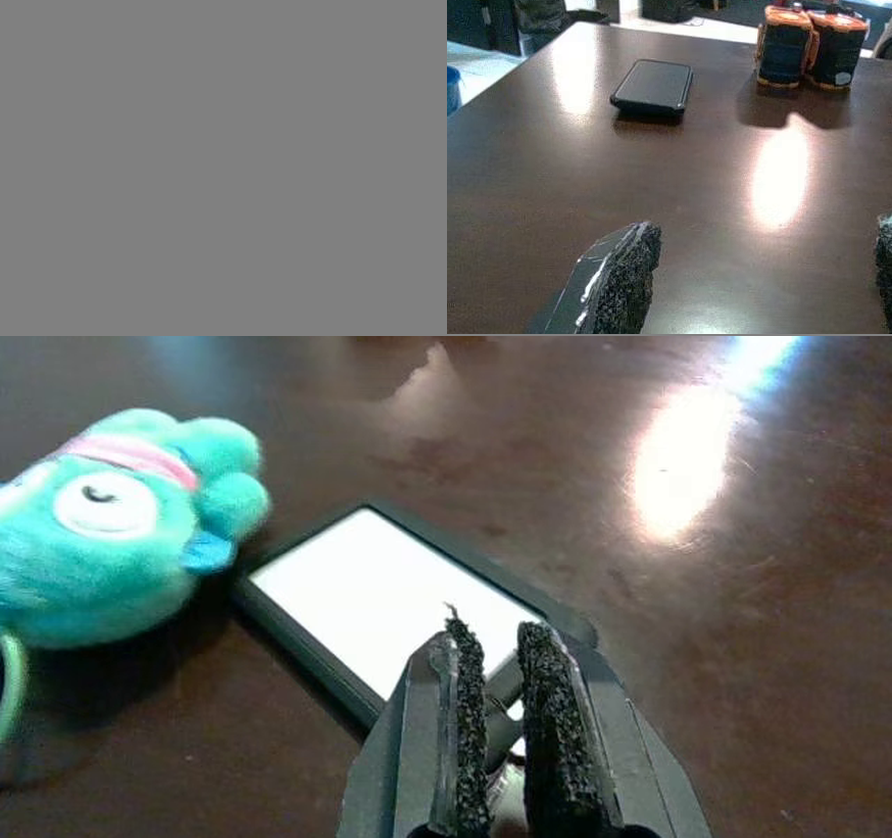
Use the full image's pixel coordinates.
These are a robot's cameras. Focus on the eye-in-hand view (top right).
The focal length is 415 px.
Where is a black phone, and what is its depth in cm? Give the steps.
Pixel: (653, 85)
Edge pixels: (620, 84), (688, 92)
Size in the image = sqrt((688 - 620)**2 + (92 - 84)**2) = 68 px
Actual size ~ 7.3 cm
Depth = focal length * actual size / size in the image = 415 * 7.3 / 68 = 44.6 cm
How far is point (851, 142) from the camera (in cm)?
42.1
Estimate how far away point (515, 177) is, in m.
0.308
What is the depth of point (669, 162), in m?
0.350
